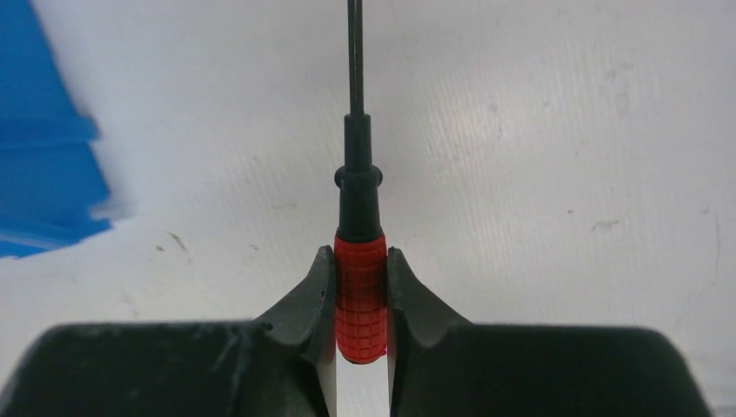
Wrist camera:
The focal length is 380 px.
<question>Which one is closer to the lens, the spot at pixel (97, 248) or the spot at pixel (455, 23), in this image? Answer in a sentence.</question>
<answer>The spot at pixel (455, 23) is the nearer one.</answer>
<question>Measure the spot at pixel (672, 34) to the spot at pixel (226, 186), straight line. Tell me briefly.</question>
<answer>approx 28.5 centimeters</answer>
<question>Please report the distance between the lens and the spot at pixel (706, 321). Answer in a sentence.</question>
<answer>The depth is 25.4 centimeters.</answer>
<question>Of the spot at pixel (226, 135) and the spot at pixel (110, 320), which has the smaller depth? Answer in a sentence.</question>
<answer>The nearer one is the spot at pixel (226, 135).</answer>
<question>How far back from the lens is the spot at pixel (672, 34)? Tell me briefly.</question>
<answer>About 21.1 centimeters from the camera.</answer>
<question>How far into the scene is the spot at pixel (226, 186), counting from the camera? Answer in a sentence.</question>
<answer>The spot at pixel (226, 186) sits about 25.3 centimeters away.</answer>
